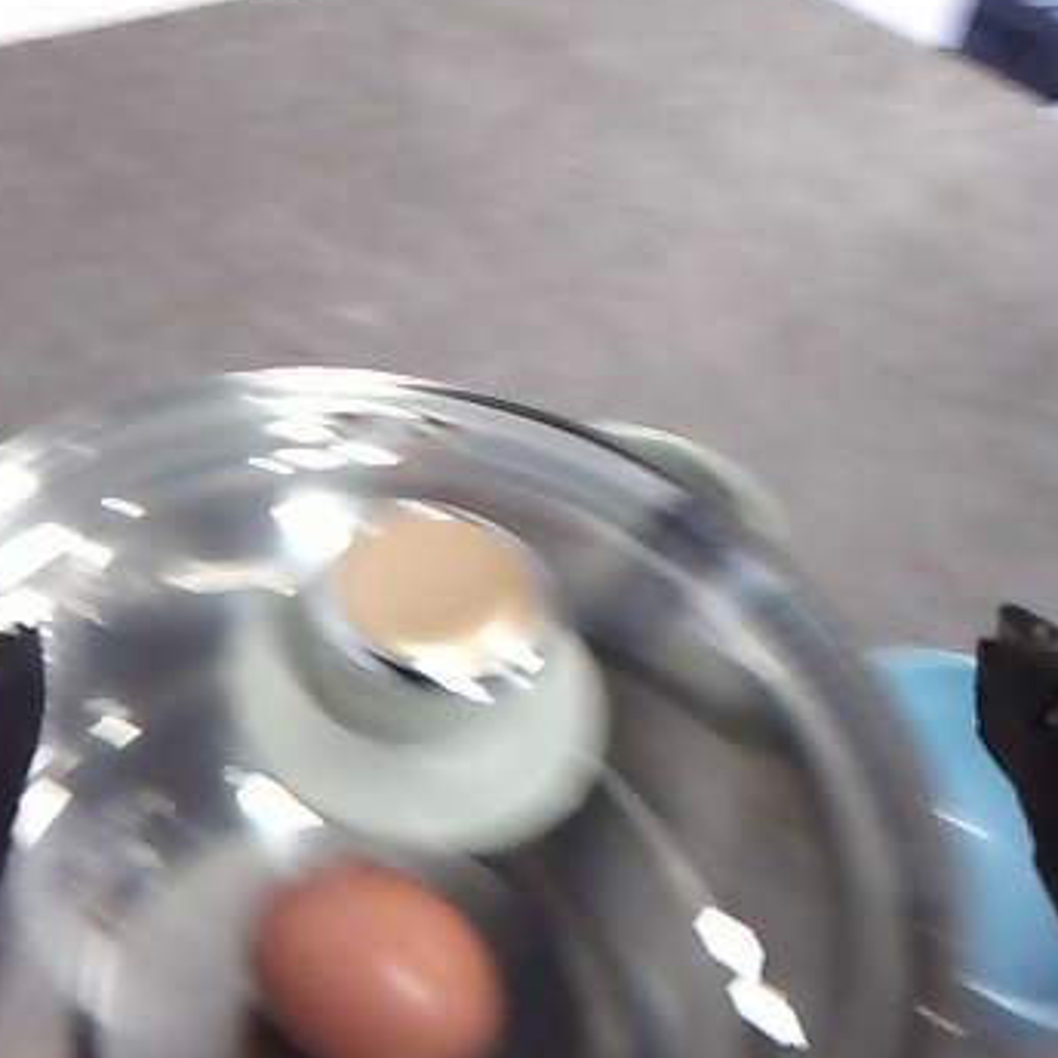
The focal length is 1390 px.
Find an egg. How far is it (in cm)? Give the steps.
Position in the image: (382, 979)
Opposite edges: (262, 911), (491, 1044)
Size in pixels = √((491 − 262)² + (1044 − 911)²) = 265 px
Physical size ≈ 6.1 cm
Distance from the camera = focal length × physical size / size in pixels = 1390 × 6.1 / 265 = 32.0 cm
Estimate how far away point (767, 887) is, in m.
0.341
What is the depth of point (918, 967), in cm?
28.8
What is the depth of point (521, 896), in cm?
38.8
